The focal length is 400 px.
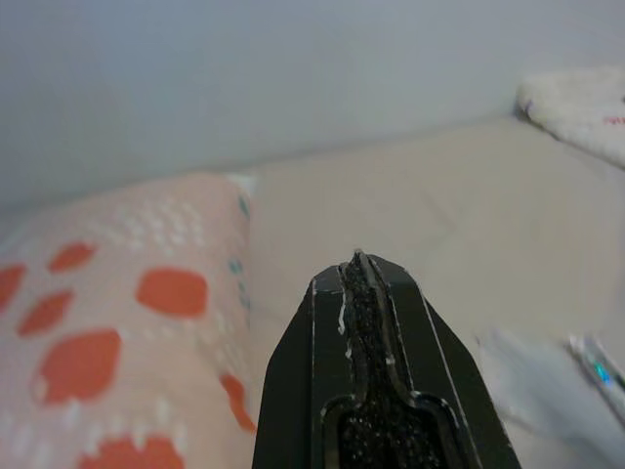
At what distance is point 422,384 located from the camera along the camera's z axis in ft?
0.199

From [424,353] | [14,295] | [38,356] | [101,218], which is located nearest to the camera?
[424,353]

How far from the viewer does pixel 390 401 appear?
61 millimetres

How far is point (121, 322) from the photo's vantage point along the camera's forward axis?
310 mm

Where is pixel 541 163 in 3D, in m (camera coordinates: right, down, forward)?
(0.444, -0.143, 0.783)

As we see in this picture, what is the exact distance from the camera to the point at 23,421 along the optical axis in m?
0.250

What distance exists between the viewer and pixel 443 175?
77.5 cm

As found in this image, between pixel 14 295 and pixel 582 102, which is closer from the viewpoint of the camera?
pixel 14 295

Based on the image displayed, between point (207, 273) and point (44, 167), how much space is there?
2.148 ft

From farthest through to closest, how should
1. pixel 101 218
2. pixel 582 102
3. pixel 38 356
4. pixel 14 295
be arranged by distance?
1. pixel 582 102
2. pixel 101 218
3. pixel 14 295
4. pixel 38 356

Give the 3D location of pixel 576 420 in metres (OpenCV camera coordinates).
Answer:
(0.243, 0.172, 0.371)

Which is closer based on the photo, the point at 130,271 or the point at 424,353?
the point at 424,353

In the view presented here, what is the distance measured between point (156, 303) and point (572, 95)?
0.975 metres

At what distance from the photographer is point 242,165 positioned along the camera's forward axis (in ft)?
2.925

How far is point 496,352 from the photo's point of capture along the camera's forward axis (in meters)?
0.433

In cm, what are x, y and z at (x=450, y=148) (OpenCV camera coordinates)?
(28.7, -18.8, 84.9)

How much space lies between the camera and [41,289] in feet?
1.135

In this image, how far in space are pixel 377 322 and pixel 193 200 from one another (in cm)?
45.6

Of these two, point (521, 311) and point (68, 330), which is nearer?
point (68, 330)

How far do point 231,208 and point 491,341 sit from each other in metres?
0.357

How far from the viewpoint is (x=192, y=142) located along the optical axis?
2.786ft

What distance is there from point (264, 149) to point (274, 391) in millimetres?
857

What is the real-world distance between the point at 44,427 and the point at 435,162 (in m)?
0.745
